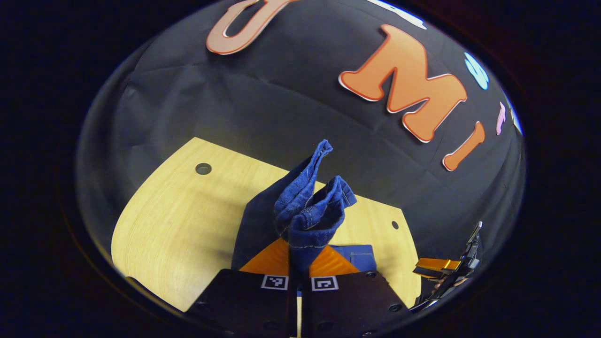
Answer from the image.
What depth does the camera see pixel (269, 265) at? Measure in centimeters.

Approximately 8.5 cm.

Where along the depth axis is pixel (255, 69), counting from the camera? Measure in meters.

I'd say 0.287 m.

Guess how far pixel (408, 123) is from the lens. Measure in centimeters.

Its depth is about 32.1 cm.

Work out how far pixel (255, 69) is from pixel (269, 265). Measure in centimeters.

Around 43.4 cm.

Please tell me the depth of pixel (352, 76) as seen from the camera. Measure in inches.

It's 10.4 in away.

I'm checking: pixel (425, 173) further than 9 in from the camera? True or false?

True

